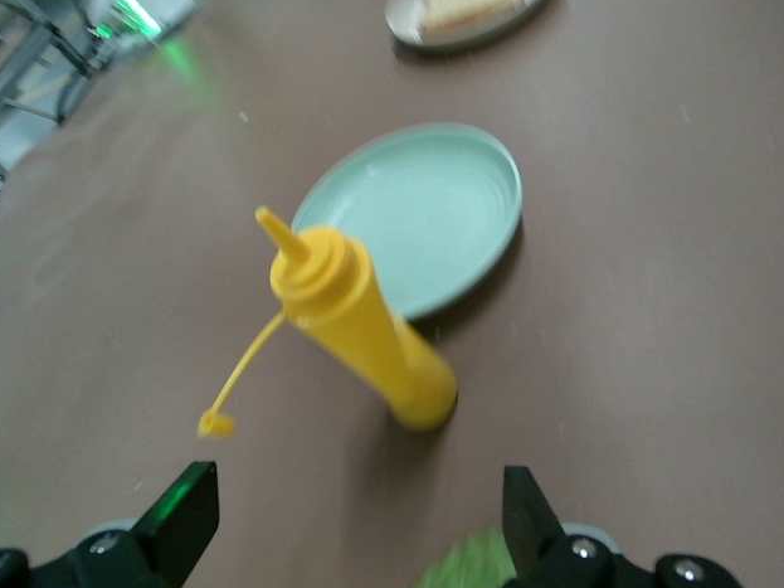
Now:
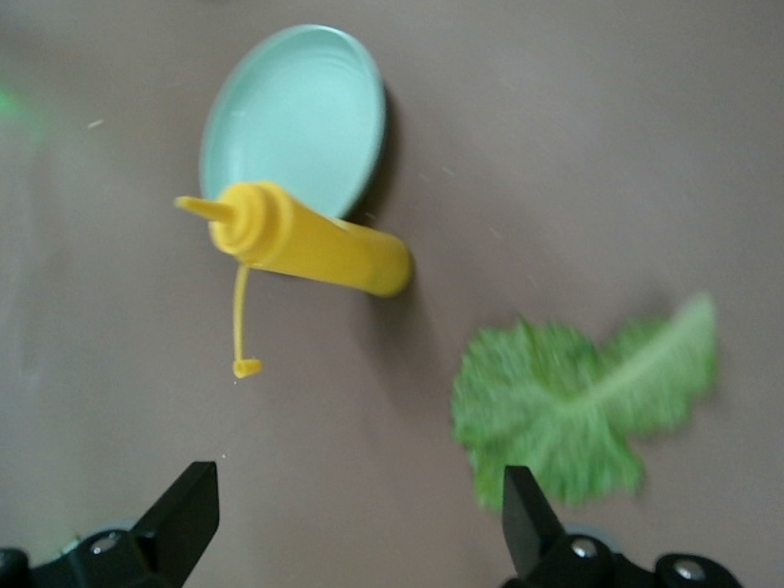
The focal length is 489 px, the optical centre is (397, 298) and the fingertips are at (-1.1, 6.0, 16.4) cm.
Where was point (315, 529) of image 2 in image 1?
out of view
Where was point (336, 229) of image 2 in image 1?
[397, 329]
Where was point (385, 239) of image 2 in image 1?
[440, 368]
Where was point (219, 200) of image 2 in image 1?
[300, 235]
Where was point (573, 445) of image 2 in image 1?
out of view
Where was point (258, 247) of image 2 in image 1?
[309, 304]
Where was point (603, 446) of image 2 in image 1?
out of view
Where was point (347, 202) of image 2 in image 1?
[424, 307]
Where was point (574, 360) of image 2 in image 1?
out of view
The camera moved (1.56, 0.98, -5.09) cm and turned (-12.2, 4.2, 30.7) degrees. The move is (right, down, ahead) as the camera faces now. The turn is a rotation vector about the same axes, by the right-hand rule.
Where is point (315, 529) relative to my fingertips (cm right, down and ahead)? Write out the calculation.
In image 1: out of view, so can't triangulate
Depth ≈ 38.1 cm
Right of the camera ≈ -6.4 cm
Down from the camera ≈ 18.2 cm
Offset = (right, down, depth) - fingertips = (-6.4, 18.2, 38.1) - (-1.1, 6.0, 16.4) = (-5.3, 12.2, 21.7) cm
Is that point where the fingertips would close? no
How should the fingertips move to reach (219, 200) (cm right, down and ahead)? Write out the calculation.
In image 1: (300, 235)
Lens distortion: small
Without the rotation = (300, 235) rotated by (12.2, -4.2, -30.7) degrees = (211, 201)
Disparity in x = 211 - 219 = -8 px, too small to triangulate
Depth ≈ 24.9 cm
Right of the camera = (x - centre x) * depth / focal length = (219 - 397) * 24.9 / 489 = -9.1 cm
Down from the camera = (y - centre y) * depth / focal length = (200 - 298) * 24.9 / 489 = -5.0 cm
Offset = (right, down, depth) - fingertips = (-9.1, -5.0, 24.9) - (-1.1, 6.0, 16.4) = (-8.0, -11.0, 8.5) cm
Is that point where the fingertips would close? no
